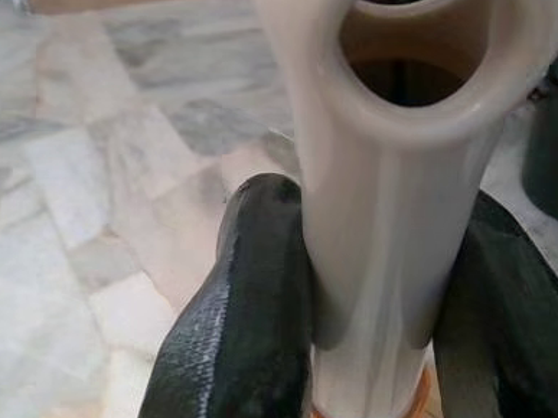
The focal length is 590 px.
foreground pick, pixel (x=489, y=134) vs pixel (x=46, y=287):
pixel (x=489, y=134)
pixel (x=35, y=402) range from camera (inches):
35.2
less depth (pixel (x=15, y=241) vs pixel (x=129, y=342)):
pixel (x=129, y=342)
